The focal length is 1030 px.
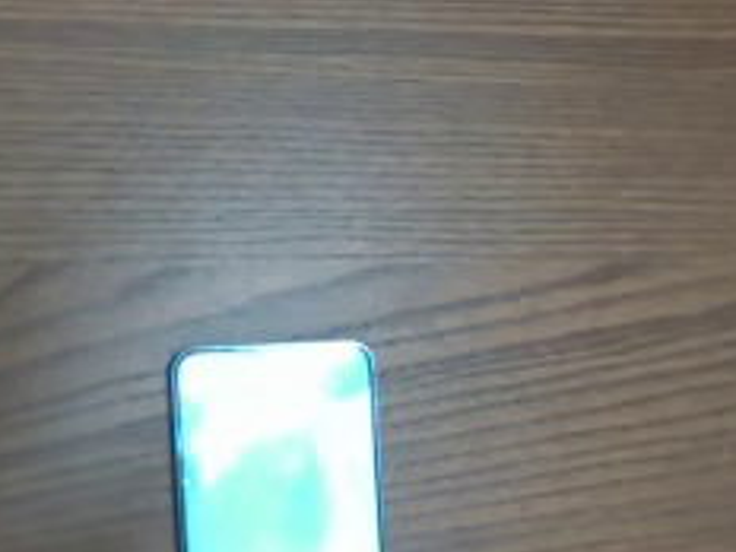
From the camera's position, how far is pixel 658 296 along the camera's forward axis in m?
0.434

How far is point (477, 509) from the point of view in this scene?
0.400 m

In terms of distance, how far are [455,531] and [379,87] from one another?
0.176 metres

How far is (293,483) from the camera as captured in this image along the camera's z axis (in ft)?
1.224

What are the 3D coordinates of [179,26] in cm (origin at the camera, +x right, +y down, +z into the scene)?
(-7.2, -9.3, 39.5)

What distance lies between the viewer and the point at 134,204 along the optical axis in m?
0.381

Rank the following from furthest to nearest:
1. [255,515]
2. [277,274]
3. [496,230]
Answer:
[496,230], [277,274], [255,515]

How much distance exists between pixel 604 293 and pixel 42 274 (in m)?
0.222

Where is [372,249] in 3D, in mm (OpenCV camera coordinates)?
(1, -10, 404)

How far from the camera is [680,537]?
42.2 centimetres

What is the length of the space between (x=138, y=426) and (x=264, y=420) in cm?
4.6

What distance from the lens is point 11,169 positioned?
371 millimetres

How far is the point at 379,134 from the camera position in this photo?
41.1cm

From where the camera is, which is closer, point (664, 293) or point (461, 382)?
point (461, 382)

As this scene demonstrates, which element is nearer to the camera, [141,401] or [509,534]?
[141,401]

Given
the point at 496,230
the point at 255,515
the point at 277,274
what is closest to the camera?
the point at 255,515

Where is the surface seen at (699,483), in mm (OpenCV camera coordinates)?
(137, 87, 428)

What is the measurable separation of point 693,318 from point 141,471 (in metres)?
0.235

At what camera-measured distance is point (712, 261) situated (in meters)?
0.443

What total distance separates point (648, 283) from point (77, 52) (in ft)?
0.801

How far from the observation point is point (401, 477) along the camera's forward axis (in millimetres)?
394

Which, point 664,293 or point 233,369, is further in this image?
point 664,293

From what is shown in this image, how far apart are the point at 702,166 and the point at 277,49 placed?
7.33 inches
